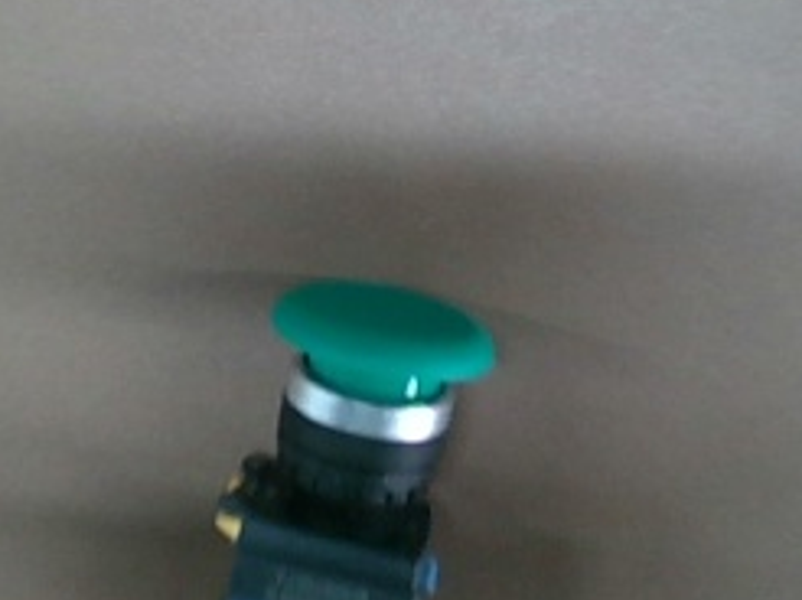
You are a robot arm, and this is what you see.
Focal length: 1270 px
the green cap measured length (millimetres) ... 37
